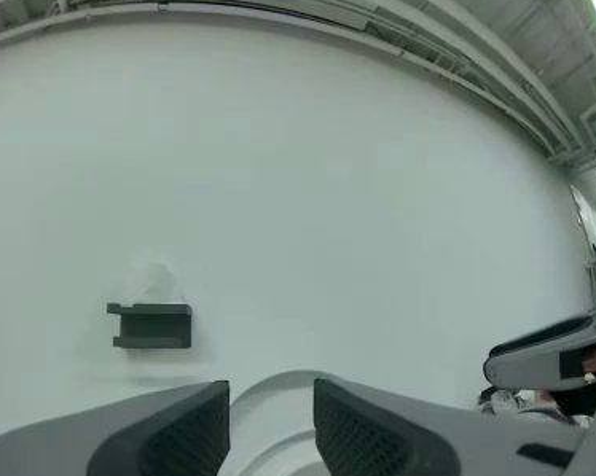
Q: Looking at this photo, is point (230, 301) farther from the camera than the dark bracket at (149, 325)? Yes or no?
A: Yes
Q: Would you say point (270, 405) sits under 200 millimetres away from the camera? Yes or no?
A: No
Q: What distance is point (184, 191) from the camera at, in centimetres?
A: 62.6
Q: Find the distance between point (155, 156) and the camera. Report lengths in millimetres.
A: 637
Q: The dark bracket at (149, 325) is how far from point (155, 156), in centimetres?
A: 49.2
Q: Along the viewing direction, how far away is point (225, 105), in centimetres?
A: 79.2
